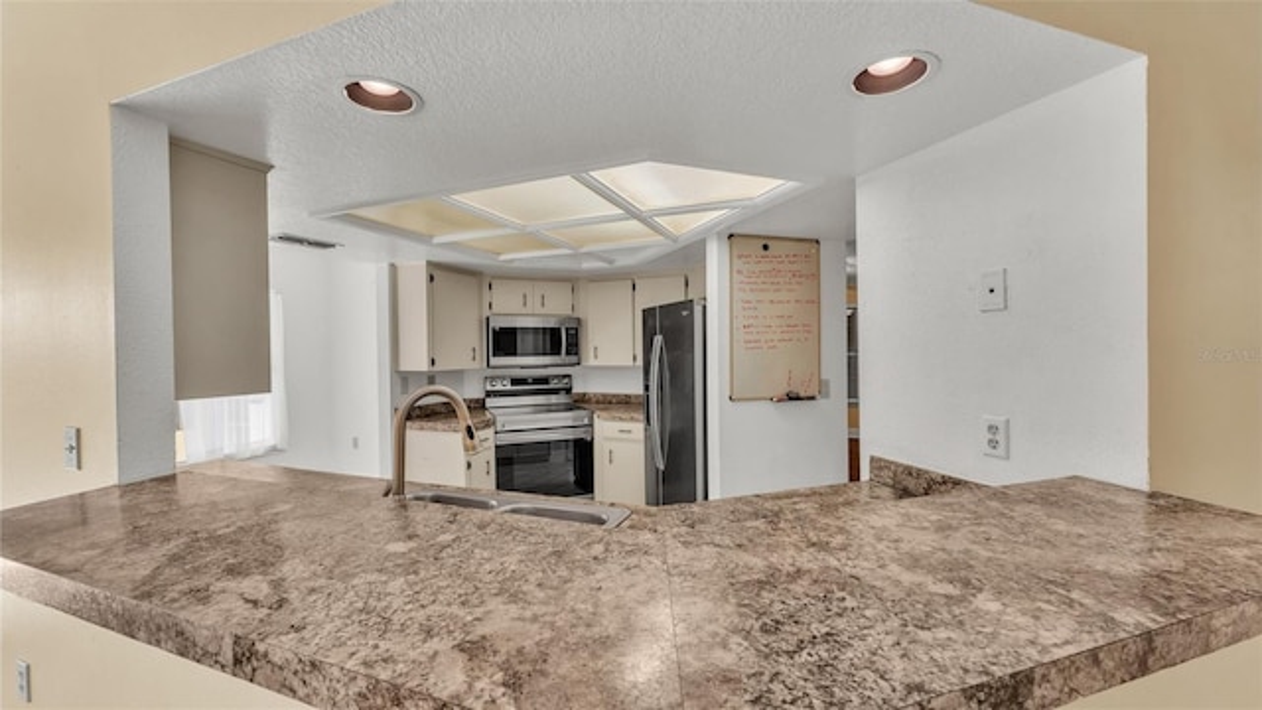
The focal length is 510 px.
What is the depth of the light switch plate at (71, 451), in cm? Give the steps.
Edges: (72, 426), (72, 470)
Actual size ≈ 12.1 cm
Apparent size = 470 − 426 = 44 px
Depth = focal length × actual size / apparent size = 510 × 12.1 / 44 = 140.2 cm
